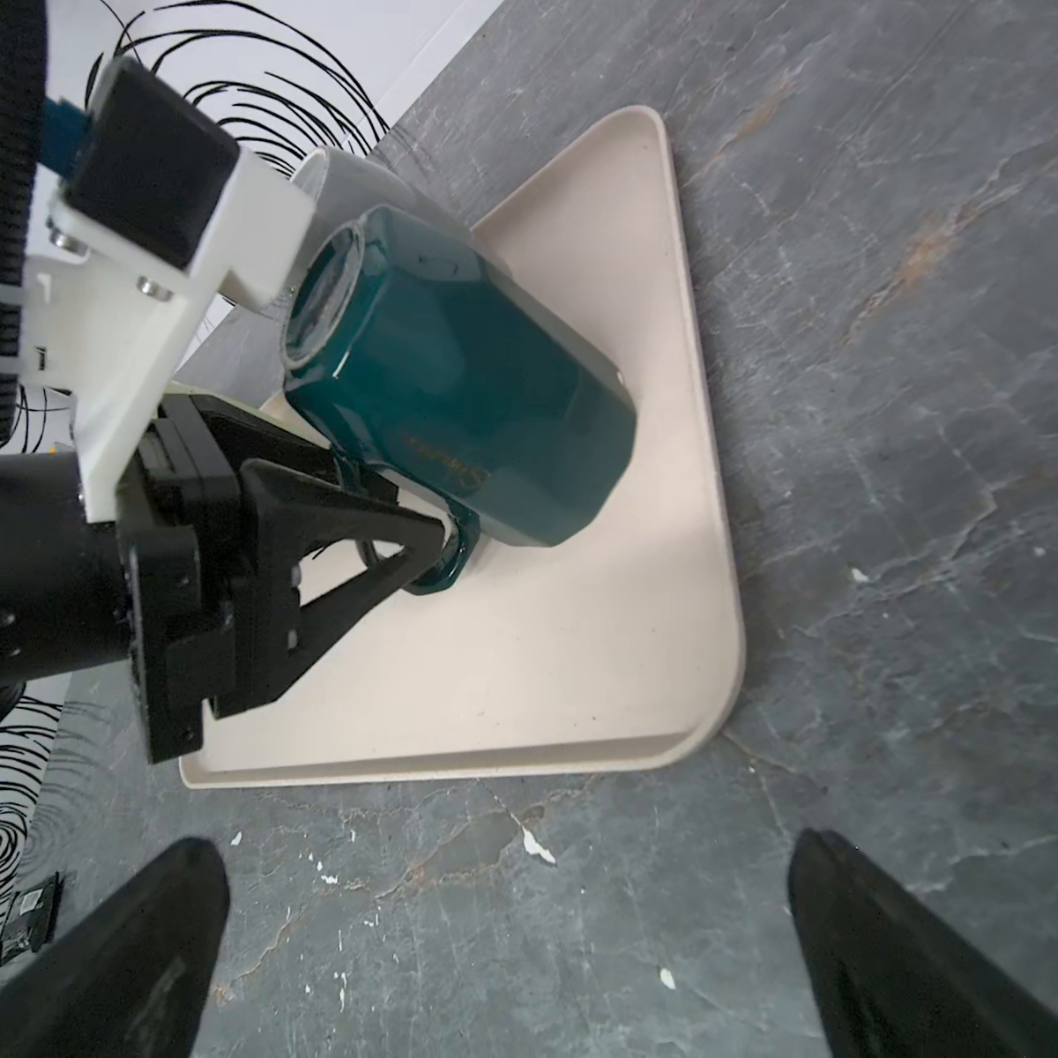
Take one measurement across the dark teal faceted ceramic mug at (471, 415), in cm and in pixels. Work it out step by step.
Physical size ~ 12.5 cm
Opposite edges: (347, 225), (555, 544)
Apparent size = sqrt((555 - 347)**2 + (544 - 225)**2) = 381 px
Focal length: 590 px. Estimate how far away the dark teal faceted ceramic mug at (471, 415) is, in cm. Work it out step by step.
Distance = focal length * physical size / apparent size = 590 * 12.5 / 381 = 19.4 cm
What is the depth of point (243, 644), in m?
0.161
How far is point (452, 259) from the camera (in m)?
0.181
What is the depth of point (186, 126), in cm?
12.4
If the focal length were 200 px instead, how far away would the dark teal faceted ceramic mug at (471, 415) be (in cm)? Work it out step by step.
Distance = focal length * physical size / apparent size = 200 * 12.5 / 381 = 6.6 cm
